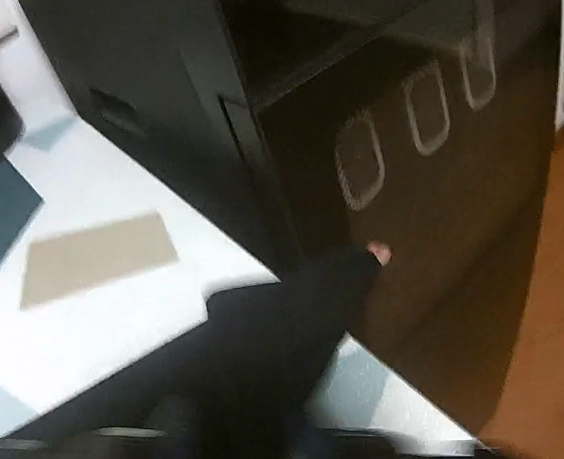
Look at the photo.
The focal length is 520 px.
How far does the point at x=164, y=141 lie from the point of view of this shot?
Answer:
31 centimetres.
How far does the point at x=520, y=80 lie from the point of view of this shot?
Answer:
38 centimetres.
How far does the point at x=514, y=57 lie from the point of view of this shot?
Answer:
36 centimetres.
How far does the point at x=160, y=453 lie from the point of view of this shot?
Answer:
9 centimetres.
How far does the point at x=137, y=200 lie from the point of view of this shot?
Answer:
27 centimetres.
